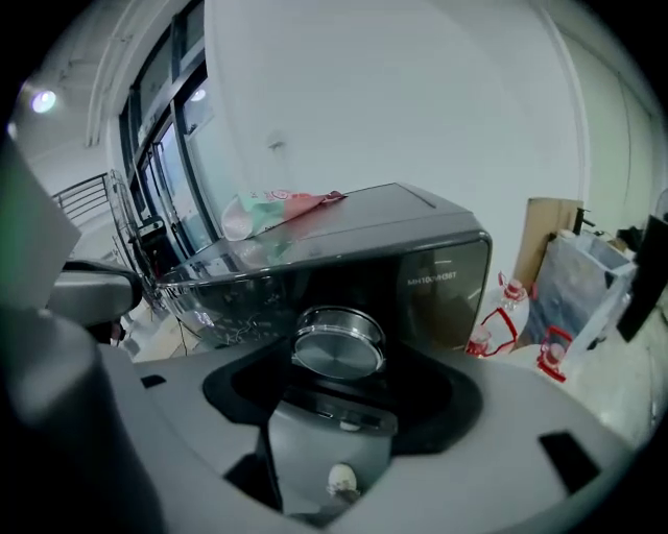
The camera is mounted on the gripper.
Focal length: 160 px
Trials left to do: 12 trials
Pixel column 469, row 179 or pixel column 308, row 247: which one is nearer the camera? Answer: pixel column 308, row 247
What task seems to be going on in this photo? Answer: A gripper seems to be approaching or operating the round metal part on the front of a dark machine.
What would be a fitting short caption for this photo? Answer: Gripper camera view facing a dark glossy appliance
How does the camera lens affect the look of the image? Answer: Wide fisheye distortion with dark corners
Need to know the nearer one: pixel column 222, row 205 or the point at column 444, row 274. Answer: point at column 444, row 274
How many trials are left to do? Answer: There are 12 trials left to do.
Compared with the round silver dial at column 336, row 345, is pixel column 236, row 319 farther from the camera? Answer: yes
